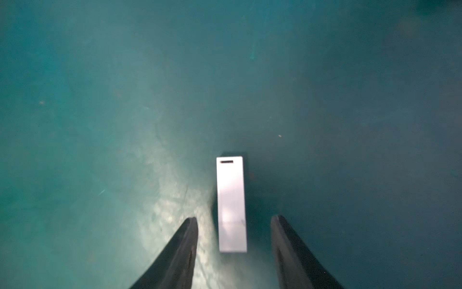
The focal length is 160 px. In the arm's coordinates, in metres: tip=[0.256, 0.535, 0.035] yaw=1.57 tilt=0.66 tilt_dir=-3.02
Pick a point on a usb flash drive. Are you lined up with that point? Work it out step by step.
Usb flash drive: pixel (231, 200)
Spot straight below the gripper: (231, 228)
Error right in the picture ≈ -0.001 m
Error up in the picture ≈ 0.016 m
Picture right, in the arm's axes = (cos(yaw), sin(yaw)) = (cos(1.57), sin(1.57)) = (0.001, 1.000)
Picture up, in the arm's axes = (-sin(yaw), cos(yaw)) = (-1.000, 0.001)
Move = error right * picture right + error up * picture up = -0.001 * (0.001, 1.000) + 0.016 * (-1.000, 0.001) = (-0.016, -0.001) m
Goal = tip + move = (0.256, 0.535) + (-0.016, -0.001) = (0.240, 0.534) m
Length of the move = sqrt((-0.016)^2 + (-0.001)^2) = 0.016 m
Lined up (within 0.02 m)? 0.016 < 0.02, so yes
